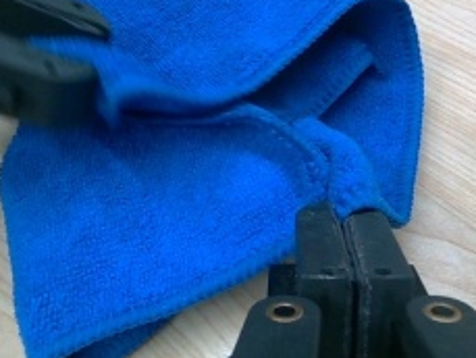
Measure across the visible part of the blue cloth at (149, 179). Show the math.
Physical size ≈ 14.5 cm
Edges: (1, 179), (414, 179)
Apparent size = 414 − 1 = 413 px
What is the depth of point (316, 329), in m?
0.066
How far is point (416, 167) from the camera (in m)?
0.164
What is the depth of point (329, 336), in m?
0.077
